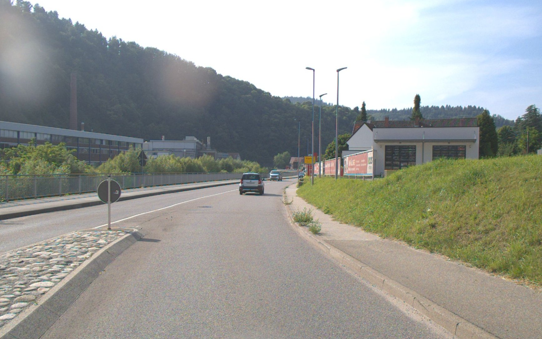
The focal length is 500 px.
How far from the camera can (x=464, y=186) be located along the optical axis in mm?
11434

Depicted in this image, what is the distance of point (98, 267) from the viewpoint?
26.7 ft

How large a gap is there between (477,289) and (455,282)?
0.47 m

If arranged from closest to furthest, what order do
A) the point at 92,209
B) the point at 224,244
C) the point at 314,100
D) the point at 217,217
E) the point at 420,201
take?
the point at 224,244 → the point at 420,201 → the point at 217,217 → the point at 92,209 → the point at 314,100

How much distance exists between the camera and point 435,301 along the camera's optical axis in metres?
5.55

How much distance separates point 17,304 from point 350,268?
4.97 m

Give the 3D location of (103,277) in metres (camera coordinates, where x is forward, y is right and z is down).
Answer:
(7.78, -2.59, 1.59)

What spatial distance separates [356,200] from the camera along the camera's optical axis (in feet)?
57.6

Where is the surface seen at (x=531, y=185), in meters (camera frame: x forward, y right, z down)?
(9.35, 4.83, 0.28)

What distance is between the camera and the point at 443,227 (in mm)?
9928

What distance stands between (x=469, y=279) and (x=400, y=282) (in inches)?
39.4

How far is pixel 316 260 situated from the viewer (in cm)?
928

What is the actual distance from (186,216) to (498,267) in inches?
542

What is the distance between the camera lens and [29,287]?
6.24 metres

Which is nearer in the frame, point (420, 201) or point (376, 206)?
point (420, 201)

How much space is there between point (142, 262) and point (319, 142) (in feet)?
99.2

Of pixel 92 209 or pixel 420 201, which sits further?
pixel 92 209

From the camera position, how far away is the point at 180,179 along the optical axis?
53535 millimetres

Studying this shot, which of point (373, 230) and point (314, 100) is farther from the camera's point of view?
point (314, 100)

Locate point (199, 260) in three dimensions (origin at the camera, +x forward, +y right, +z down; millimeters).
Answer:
(9345, -1329, 1611)

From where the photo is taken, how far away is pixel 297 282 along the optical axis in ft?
23.8

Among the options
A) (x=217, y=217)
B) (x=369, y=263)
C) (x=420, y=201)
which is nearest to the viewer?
(x=369, y=263)

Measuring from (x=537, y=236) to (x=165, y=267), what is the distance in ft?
19.3
